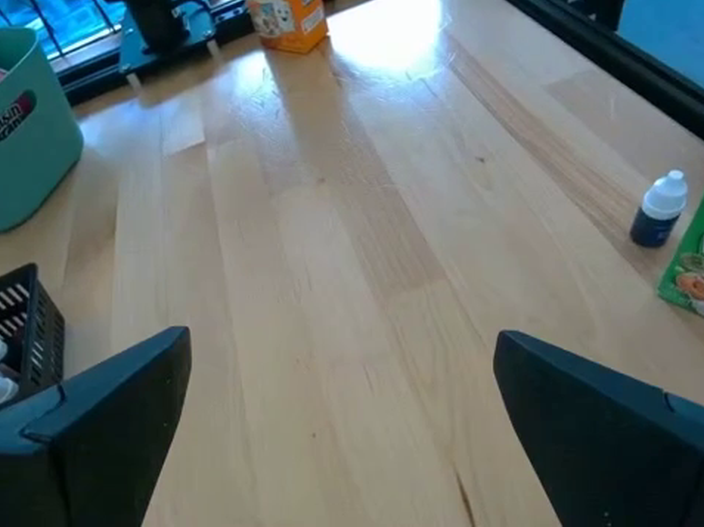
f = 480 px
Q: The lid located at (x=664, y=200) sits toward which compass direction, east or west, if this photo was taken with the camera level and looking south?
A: West.
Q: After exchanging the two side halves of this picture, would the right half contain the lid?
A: No.
